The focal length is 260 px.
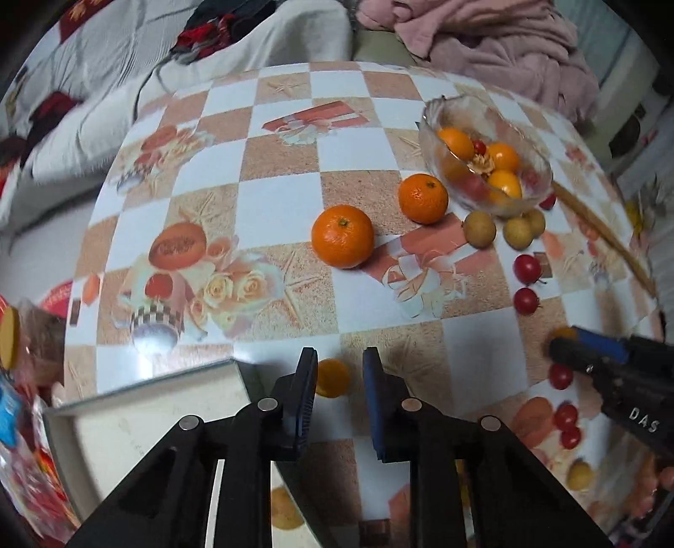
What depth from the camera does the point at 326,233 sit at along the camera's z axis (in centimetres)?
14.6

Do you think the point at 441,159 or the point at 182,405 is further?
the point at 441,159

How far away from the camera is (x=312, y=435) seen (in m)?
0.134

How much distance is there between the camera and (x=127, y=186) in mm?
191

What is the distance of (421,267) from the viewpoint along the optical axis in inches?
6.77

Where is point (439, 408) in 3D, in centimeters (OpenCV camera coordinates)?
(6.2, 7.5, 14.1)

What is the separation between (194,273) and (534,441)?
0.932ft

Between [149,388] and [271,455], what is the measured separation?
116 mm

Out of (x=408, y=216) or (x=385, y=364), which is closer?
(x=385, y=364)

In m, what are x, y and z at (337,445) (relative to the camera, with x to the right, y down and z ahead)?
(-0.001, 0.092, 0.133)

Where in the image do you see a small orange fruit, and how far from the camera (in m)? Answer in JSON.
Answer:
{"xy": [332, 378], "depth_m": 0.123}

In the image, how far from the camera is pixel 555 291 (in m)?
0.172

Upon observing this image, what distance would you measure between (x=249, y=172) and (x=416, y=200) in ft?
0.450

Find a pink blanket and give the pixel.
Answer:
[497, 38]

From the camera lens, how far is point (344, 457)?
0.130 meters

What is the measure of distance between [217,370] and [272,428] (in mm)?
81

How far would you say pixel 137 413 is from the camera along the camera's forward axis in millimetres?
124

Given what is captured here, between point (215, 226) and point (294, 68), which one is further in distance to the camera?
point (294, 68)

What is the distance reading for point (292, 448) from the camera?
0.064 meters

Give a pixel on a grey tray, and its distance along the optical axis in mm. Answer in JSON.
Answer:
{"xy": [147, 404], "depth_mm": 127}
